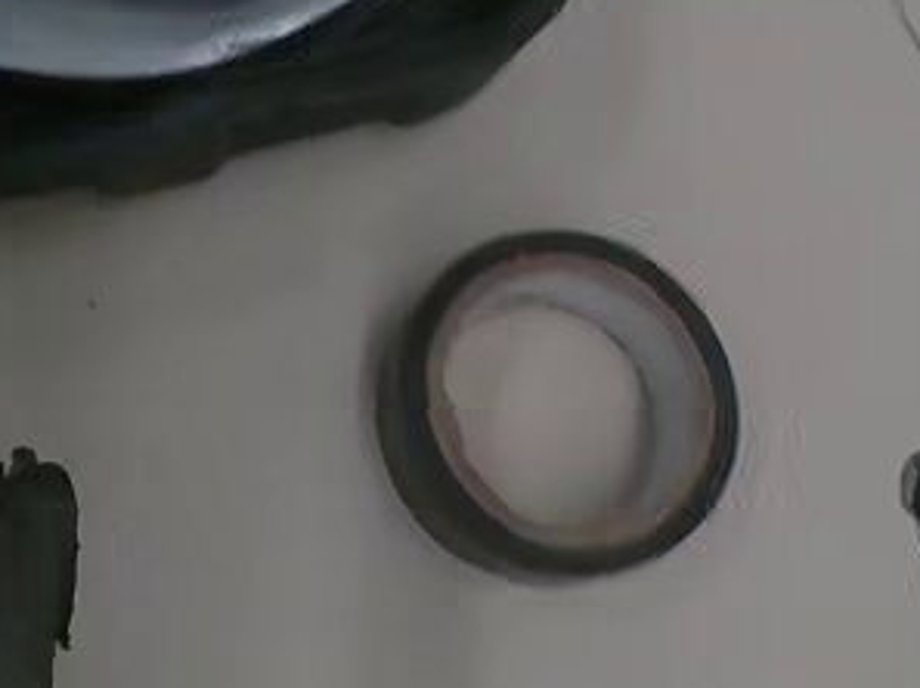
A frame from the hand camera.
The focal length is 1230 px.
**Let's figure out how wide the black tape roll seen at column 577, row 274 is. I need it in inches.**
2.3in.

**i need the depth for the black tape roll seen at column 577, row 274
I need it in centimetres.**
20.2cm.

